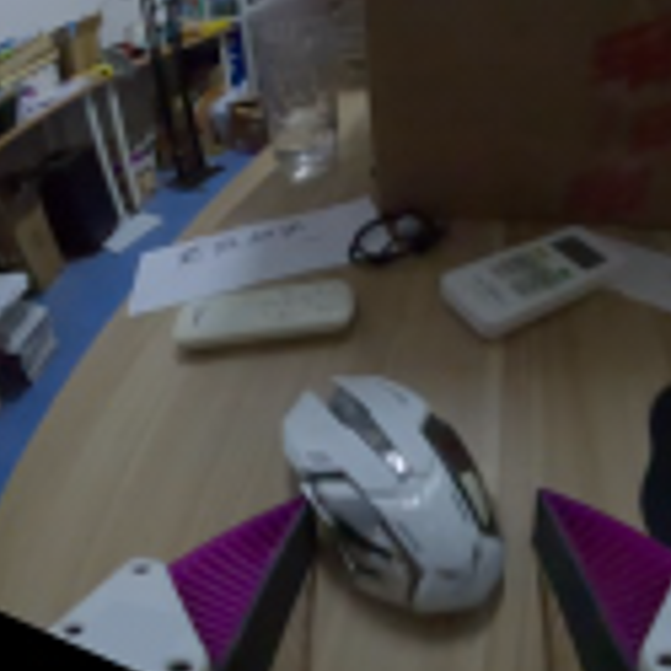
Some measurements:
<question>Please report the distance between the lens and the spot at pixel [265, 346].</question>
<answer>29.3 centimeters</answer>
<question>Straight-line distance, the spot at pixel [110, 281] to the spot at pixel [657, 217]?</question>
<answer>189.0 centimeters</answer>
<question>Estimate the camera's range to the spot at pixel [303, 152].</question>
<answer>45.6 centimeters</answer>
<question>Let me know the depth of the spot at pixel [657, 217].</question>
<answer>32.7 centimeters</answer>
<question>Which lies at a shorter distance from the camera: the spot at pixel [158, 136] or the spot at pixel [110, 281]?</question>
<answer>the spot at pixel [110, 281]</answer>
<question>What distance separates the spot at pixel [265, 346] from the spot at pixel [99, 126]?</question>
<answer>213.4 centimeters</answer>
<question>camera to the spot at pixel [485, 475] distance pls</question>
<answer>20.7 centimeters</answer>
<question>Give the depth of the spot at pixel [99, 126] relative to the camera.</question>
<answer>184.2 centimeters</answer>
